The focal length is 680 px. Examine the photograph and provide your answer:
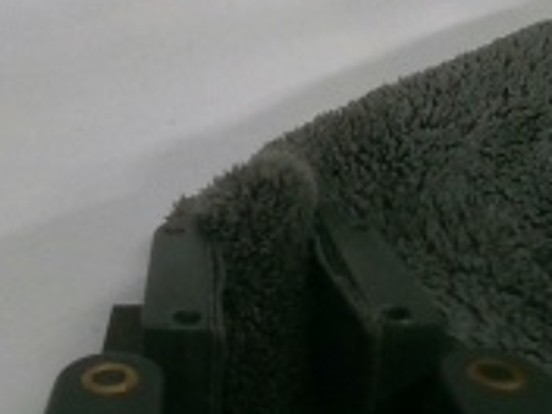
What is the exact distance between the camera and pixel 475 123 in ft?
0.378

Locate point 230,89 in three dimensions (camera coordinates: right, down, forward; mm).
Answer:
(-9, -23, 136)

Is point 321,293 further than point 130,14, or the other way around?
point 130,14

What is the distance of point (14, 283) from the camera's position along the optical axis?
107 millimetres

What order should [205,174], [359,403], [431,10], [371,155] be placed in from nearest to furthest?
[359,403] < [371,155] < [205,174] < [431,10]

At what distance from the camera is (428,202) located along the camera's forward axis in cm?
10.9

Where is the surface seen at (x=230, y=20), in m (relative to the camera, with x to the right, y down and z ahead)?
(-0.010, -0.039, 0.143)

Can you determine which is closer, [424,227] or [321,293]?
[321,293]

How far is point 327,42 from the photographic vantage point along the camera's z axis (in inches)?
5.87

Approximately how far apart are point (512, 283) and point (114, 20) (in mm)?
87

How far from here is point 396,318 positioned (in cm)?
7.6

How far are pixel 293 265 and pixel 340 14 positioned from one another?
8.0 cm

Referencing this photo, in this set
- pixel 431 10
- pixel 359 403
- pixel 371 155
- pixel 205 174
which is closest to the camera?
pixel 359 403

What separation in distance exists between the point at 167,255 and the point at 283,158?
0.023 metres

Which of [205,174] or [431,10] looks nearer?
[205,174]

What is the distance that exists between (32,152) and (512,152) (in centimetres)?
8.1

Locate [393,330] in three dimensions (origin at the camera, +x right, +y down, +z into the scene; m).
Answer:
(0.012, 0.013, 0.073)

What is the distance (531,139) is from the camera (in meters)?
0.118

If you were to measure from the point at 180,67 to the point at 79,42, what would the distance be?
2.0 cm

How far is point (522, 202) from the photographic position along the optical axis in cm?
11.4

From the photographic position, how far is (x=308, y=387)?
0.090m

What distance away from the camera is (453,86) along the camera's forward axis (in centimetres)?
11.5
